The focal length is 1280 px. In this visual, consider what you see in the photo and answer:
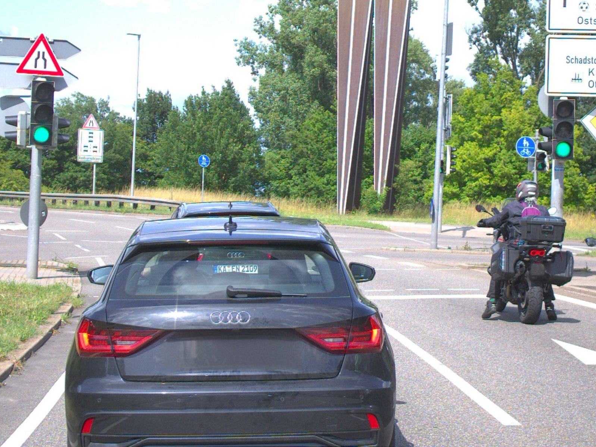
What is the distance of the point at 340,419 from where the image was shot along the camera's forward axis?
20.2 feet

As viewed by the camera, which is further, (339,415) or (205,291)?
(205,291)

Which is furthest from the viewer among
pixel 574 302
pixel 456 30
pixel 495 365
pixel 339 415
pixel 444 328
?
pixel 456 30

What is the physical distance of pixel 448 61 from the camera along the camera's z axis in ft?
142

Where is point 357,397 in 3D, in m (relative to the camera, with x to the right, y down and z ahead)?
(0.29, 0.84, 6.21)

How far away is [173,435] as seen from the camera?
20.2ft

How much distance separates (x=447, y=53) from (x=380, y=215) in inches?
580

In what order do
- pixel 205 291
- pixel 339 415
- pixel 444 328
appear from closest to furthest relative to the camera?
pixel 339 415, pixel 205 291, pixel 444 328

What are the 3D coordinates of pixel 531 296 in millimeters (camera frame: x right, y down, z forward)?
(2764, 856, 15125)

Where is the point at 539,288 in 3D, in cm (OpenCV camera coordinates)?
(285, 75, 1509)

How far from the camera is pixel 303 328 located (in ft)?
20.3

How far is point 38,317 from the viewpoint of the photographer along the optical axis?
1436 centimetres

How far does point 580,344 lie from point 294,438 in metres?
7.79

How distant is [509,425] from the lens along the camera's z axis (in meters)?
8.71

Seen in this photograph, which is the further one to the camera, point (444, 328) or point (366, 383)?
point (444, 328)

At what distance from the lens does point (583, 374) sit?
11170mm

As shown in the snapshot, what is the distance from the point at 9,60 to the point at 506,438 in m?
15.7

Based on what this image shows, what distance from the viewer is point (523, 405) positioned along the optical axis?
31.0 ft

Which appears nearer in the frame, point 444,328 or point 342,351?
point 342,351

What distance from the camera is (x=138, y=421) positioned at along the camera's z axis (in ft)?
20.3

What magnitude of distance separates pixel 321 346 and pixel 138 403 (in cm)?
93

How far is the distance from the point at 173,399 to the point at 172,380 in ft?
0.34

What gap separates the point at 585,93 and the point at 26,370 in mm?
15004
